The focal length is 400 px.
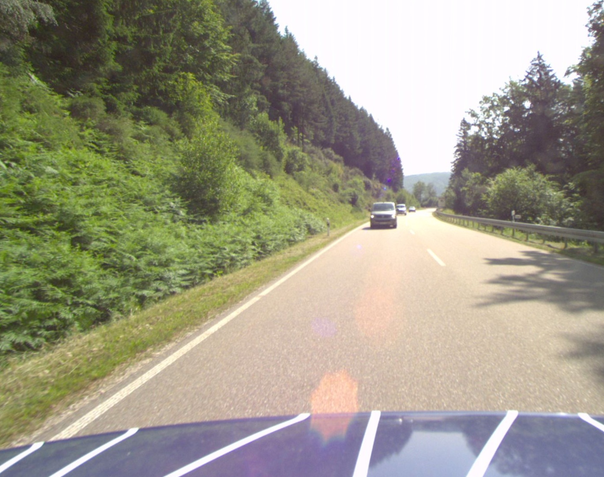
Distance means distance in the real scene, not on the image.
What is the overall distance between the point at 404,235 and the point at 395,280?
1289cm

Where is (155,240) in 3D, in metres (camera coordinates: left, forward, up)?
(3.40, 10.77, 0.00)

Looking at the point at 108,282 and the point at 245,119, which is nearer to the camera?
the point at 108,282

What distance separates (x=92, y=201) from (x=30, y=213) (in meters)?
2.24

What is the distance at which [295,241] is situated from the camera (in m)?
20.3

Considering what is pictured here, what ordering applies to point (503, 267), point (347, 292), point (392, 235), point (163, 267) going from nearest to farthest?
point (347, 292) < point (163, 267) < point (503, 267) < point (392, 235)

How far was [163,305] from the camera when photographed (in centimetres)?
876

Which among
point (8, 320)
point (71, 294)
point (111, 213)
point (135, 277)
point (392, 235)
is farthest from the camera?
point (392, 235)

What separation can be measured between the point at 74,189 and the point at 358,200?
5652 cm

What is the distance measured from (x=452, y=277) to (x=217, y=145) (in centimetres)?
1110

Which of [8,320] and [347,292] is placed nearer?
[8,320]

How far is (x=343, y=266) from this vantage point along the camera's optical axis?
11.7m

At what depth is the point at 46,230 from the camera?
8397 mm

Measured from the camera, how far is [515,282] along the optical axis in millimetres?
7982

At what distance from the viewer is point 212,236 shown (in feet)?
45.5

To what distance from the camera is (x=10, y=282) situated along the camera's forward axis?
20.0ft

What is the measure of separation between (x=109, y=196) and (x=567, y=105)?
217ft

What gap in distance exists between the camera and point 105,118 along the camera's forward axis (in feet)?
51.7

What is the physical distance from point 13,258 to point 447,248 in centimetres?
1246

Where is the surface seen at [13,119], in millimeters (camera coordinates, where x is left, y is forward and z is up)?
(6373, 10447, 2746)

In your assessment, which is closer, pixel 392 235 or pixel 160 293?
pixel 160 293

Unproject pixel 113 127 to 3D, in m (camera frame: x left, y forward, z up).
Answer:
(6.58, 16.01, 4.07)

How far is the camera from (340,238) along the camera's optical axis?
70.1 feet
